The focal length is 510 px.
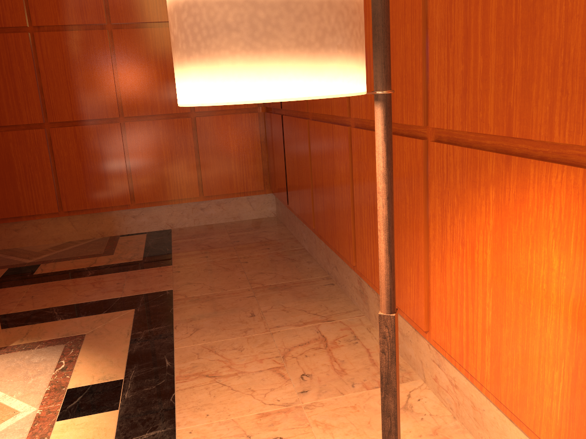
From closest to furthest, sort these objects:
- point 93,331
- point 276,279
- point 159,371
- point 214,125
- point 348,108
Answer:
point 159,371, point 348,108, point 93,331, point 276,279, point 214,125

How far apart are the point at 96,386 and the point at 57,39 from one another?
3182 millimetres

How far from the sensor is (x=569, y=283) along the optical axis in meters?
1.20

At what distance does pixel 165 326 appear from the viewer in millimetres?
2829

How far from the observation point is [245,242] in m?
4.29

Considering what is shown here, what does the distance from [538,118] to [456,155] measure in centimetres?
39

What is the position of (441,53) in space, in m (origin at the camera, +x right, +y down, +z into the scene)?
(0.48, -0.47, 1.63)

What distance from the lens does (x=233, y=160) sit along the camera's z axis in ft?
15.9

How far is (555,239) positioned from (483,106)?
434 millimetres

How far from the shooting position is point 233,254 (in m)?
4.00

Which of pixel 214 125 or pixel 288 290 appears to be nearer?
pixel 288 290

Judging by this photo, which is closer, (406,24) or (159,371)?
(406,24)

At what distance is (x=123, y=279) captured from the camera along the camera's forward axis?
360 centimetres

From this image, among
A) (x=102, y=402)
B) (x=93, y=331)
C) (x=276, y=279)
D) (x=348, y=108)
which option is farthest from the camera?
(x=276, y=279)

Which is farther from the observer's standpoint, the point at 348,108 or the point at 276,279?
the point at 276,279

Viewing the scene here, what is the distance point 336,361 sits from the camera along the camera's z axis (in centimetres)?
236

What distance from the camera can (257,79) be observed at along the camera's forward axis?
0.66 metres

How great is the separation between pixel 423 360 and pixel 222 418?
862 mm

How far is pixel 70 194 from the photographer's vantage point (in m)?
4.56

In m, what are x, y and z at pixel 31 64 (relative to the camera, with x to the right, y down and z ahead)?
(-2.21, -1.14, 4.28)

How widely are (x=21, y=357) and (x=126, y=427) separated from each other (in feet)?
3.13

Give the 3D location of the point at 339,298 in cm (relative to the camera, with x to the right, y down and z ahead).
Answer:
(28, 60, 305)

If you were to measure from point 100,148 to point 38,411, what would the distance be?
2.84m
